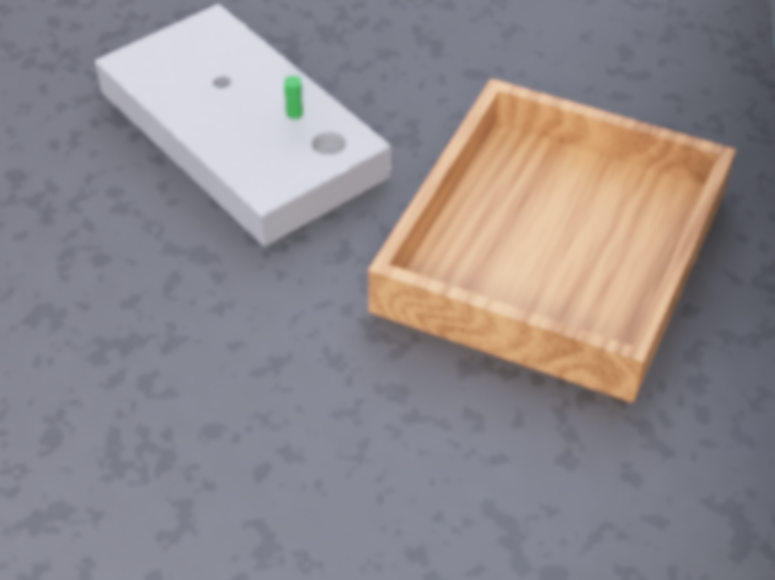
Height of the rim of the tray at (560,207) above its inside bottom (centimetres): 1.4 centimetres
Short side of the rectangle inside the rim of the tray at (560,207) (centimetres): 7.3 centimetres
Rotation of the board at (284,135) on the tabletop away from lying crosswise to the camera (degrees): 51°
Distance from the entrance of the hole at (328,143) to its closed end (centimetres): 0.6 centimetres
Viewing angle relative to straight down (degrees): 43°
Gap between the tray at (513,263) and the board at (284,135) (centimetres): 1.8 centimetres
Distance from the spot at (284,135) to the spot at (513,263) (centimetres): 8.5 centimetres
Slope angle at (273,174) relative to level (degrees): 0°
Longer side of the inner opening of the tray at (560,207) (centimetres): 8.5 centimetres
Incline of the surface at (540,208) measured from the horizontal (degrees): 0°
